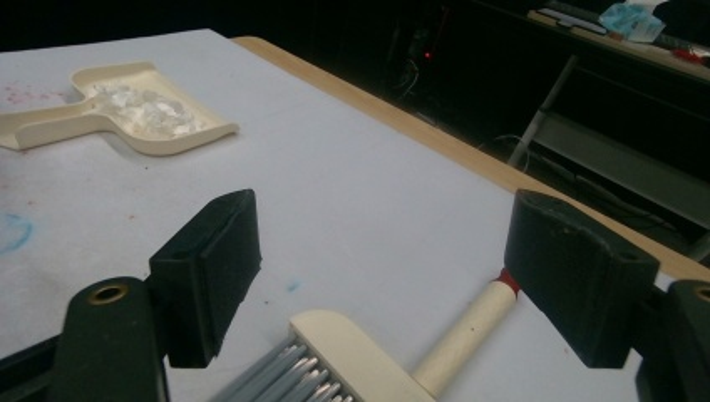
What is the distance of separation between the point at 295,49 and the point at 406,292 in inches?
50.29

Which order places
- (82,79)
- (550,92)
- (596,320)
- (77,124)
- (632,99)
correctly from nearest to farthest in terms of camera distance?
(596,320) < (77,124) < (82,79) < (632,99) < (550,92)

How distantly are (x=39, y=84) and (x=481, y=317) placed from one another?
49.4 centimetres

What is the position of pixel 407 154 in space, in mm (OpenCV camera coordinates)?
(63, -54, 433)

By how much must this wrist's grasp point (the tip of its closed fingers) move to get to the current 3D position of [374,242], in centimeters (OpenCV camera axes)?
(0.8, 2.9, 20.2)

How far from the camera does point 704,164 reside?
124.7 centimetres

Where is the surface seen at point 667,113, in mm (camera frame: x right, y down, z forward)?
(1083, -304, 1250)

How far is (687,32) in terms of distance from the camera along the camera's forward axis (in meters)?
1.15

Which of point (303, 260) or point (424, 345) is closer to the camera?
point (424, 345)

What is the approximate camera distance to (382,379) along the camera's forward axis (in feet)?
0.67

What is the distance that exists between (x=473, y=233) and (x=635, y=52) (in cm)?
91.5

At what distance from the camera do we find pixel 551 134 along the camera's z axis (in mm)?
1513

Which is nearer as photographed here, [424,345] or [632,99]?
[424,345]

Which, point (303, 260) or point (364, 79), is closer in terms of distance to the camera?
point (303, 260)

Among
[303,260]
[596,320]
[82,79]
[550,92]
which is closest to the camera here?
[596,320]

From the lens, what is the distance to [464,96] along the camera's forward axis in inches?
71.26

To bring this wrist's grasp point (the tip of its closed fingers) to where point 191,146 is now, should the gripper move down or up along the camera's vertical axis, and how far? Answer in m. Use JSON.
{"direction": "up", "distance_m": 0.060}

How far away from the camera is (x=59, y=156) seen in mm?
314

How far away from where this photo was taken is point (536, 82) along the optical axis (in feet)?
4.90

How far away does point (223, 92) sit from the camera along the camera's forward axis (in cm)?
46.0

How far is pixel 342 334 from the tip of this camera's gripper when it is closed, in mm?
132

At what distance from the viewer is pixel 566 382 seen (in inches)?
9.80

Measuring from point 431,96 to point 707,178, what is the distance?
3.899 feet

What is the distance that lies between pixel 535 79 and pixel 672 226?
828 millimetres

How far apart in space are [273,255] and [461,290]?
152 millimetres

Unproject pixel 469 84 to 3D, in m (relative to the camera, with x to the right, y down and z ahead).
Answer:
(0.562, -0.566, 1.771)

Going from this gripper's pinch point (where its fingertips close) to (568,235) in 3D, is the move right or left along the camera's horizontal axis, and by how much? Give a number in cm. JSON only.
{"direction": "right", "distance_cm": 3.7}
